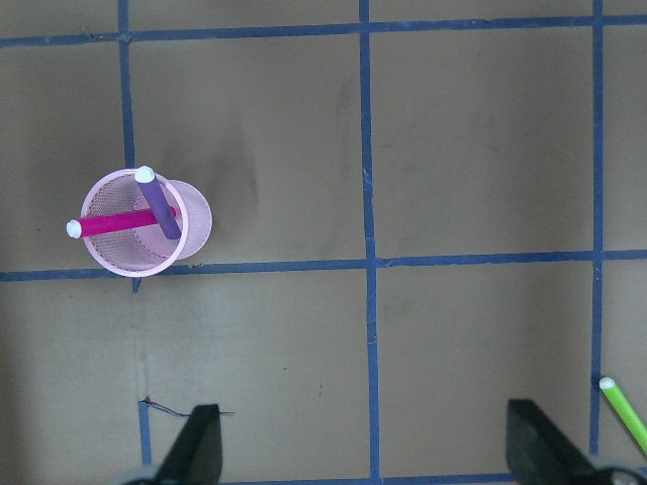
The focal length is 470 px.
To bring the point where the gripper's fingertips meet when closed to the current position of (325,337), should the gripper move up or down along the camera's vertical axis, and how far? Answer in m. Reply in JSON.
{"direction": "down", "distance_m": 0.045}

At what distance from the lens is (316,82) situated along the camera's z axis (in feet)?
1.555

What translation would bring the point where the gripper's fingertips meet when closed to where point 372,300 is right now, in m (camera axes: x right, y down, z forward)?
(0.034, 0.005, 0.332)

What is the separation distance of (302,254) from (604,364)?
34.3 cm

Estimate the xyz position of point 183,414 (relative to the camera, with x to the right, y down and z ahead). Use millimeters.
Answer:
(-157, 188, 500)

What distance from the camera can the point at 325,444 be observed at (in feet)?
1.652

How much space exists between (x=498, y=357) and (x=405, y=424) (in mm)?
123

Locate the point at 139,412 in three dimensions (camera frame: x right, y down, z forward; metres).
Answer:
(-0.204, 0.186, 0.500)

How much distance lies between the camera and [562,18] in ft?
1.544

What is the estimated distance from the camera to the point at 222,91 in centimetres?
47.4

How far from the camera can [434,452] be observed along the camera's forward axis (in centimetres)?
50.5

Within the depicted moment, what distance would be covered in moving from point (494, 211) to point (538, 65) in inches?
6.08

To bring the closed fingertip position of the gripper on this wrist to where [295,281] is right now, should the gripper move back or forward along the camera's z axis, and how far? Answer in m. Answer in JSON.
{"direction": "forward", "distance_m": 0.330}

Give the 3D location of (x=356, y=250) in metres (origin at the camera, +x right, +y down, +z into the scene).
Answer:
(0.028, 0.011, 0.488)

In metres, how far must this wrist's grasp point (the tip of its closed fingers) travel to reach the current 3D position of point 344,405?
0.361

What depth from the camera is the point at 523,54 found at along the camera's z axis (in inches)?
18.63

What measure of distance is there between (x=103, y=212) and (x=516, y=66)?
1.386ft

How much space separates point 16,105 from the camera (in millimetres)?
474

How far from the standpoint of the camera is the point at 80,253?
486 millimetres

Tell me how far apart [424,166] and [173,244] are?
0.886ft

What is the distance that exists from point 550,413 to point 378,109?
0.373m

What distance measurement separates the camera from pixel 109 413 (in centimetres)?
49.9
